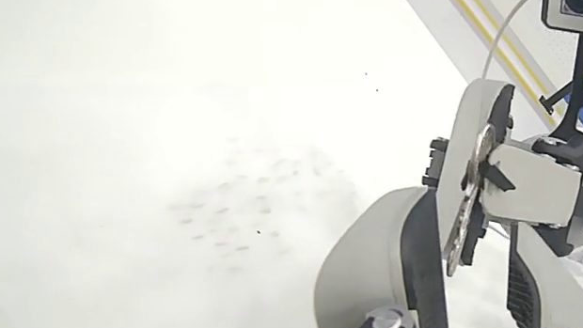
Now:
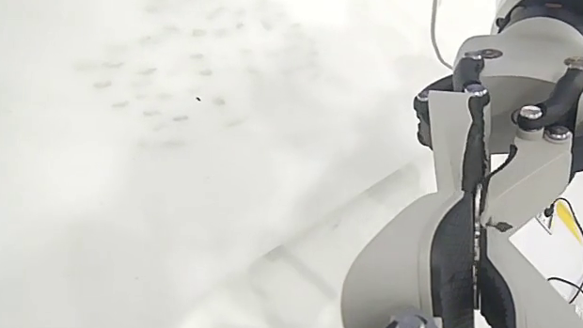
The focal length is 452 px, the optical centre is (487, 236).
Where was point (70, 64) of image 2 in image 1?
[163, 205]
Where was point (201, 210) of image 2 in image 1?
[251, 324]
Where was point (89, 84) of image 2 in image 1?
[176, 220]
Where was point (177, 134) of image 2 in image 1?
[239, 261]
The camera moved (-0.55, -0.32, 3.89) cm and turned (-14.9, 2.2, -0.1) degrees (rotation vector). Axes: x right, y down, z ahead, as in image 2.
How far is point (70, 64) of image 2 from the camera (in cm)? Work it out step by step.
Same point in image 1: (163, 205)
Lens distortion: too large to triangulate
Depth by eye ≈ 19.1 cm
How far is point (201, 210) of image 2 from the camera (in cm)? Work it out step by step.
Same point in image 1: (251, 324)
Lens distortion: too large to triangulate
Depth by eye ≈ 22.2 cm
